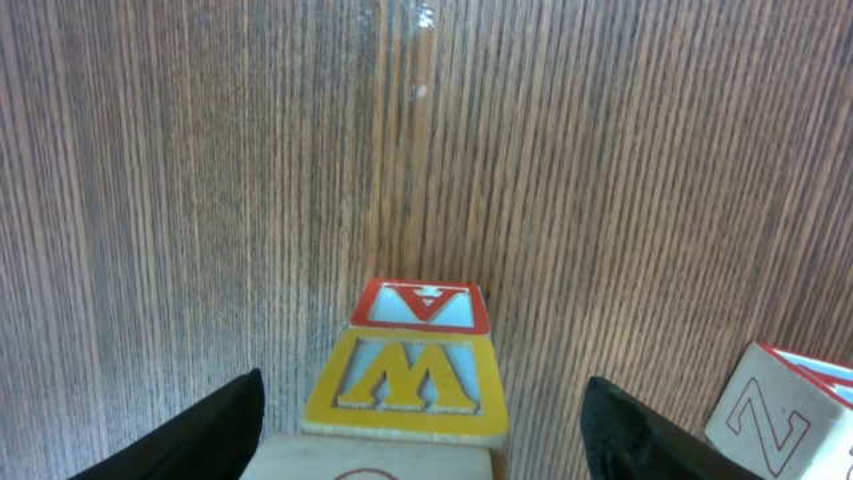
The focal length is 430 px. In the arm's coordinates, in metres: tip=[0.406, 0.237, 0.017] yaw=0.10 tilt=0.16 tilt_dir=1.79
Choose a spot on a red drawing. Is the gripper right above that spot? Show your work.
Red drawing: pixel (777, 454)
Going straight down, the gripper lands at: (424, 334)
Offset right in the picture ≈ 0.083 m
Offset up in the picture ≈ -0.015 m
Picture right, in the arm's axes = (cos(yaw), sin(yaw)) = (cos(0.10), sin(0.10)) = (0.995, 0.100)
Picture up, in the arm's axes = (-sin(yaw), cos(yaw)) = (-0.100, 0.995)
Move = offset right × picture right + offset up × picture up = 0.083 × (0.995, 0.100) + (-0.015) × (-0.100, 0.995) = (0.084, -0.007) m
Target = tip + move = (0.406, 0.237) + (0.084, -0.007) = (0.490, 0.230) m
Length of the move = √(0.084² + (-0.007)²) = 0.084 m
Lined up (within 0.02 m)? 0.084 ≥ 0.02, so no
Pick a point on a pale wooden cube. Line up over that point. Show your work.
Pale wooden cube: pixel (303, 458)
Going straight down, the gripper lands at: (424, 334)
Offset right in the picture ≈ -0.014 m
Offset up in the picture ≈ 0.019 m (as if seen from straight overhead; perspective puts the point's pixel below the landing spot)
Picture right, in the arm's axes = (cos(yaw), sin(yaw)) = (cos(0.10), sin(0.10)) = (0.995, 0.100)
Picture up, in the arm's axes = (-sin(yaw), cos(yaw)) = (-0.100, 0.995)
Move = offset right × picture right + offset up × picture up = -0.014 × (0.995, 0.100) + 0.019 × (-0.100, 0.995) = (-0.016, 0.018) m
Target = tip + move = (0.406, 0.237) + (-0.016, 0.018) = (0.390, 0.255) m
Length of the move = √((-0.016)² + 0.018²) = 0.024 m
Already lined up (within 0.02 m)? 0.024 ≥ 0.02, so no
